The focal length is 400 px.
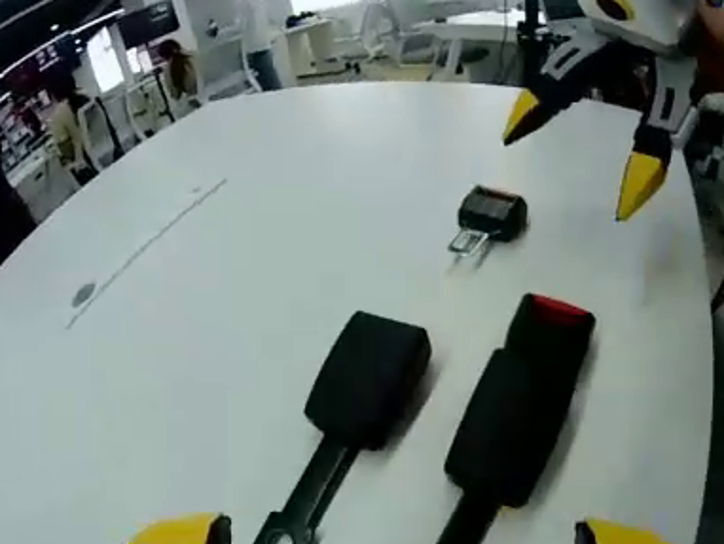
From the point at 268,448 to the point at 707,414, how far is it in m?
0.281

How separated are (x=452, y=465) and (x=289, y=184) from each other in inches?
15.19

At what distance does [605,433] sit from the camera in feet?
0.609

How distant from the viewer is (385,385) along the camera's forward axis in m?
0.211

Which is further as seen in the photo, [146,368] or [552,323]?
[146,368]

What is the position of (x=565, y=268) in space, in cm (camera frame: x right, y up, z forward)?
(16.0, 0.7, 29.0)

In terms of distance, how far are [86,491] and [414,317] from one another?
0.930 feet

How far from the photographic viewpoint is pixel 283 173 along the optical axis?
50.7 cm

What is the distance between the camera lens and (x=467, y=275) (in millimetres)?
302

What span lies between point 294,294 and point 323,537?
0.625ft

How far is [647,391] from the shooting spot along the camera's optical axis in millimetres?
196

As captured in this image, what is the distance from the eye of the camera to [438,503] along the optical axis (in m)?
0.180

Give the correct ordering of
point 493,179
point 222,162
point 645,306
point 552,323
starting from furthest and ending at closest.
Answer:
point 222,162, point 493,179, point 645,306, point 552,323

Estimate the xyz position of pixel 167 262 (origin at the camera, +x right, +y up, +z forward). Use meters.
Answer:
(-0.213, 0.016, 0.408)

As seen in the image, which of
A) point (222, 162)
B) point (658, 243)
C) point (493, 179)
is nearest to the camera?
point (658, 243)

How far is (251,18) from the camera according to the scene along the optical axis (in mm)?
3081

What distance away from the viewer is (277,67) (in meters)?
3.386

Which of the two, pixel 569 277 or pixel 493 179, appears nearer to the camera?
pixel 569 277

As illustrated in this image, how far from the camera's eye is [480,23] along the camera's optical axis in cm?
194.9

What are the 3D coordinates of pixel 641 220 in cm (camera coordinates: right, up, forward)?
(26.6, 5.9, 32.0)

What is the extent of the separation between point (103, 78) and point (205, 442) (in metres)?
4.525

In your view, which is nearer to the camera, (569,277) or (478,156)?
(569,277)

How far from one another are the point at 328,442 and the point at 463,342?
109 mm
